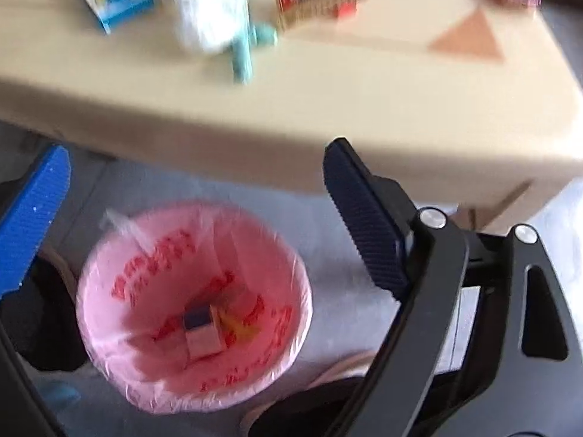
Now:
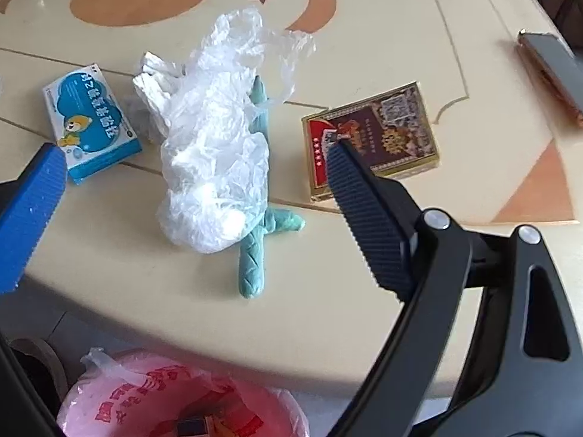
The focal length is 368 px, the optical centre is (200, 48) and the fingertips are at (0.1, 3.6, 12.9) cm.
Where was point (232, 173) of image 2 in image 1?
out of view
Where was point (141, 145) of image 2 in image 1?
[154, 2]
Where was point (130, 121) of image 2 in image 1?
out of view
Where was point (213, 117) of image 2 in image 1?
out of view
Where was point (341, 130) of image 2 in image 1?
out of view
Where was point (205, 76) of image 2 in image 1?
out of view
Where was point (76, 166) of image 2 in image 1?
[106, 15]
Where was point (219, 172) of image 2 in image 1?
out of view
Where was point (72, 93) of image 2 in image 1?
out of view
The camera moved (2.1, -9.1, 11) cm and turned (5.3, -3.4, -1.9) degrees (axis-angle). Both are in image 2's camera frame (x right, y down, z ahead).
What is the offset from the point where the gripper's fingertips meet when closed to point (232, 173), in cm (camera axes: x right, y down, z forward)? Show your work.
In image 1: out of view, so can't triangulate
Depth by eye ≈ 21.4 cm
Right of the camera ≈ 2.0 cm
Down from the camera ≈ 7.6 cm
Offset = (right, down, depth) - fingertips = (2.0, 7.6, 21.4) - (0.1, 3.6, 12.9) = (1.9, 4.0, 8.5) cm
Between the fingers? no
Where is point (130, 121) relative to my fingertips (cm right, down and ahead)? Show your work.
In image 1: out of view, so can't triangulate
Depth by eye ≈ 29.3 cm
Right of the camera ≈ -5.7 cm
Down from the camera ≈ 5.9 cm
Offset = (right, down, depth) - fingertips = (-5.7, 5.9, 29.3) - (0.1, 3.6, 12.9) = (-5.8, 2.3, 16.4) cm
Between the fingers? no
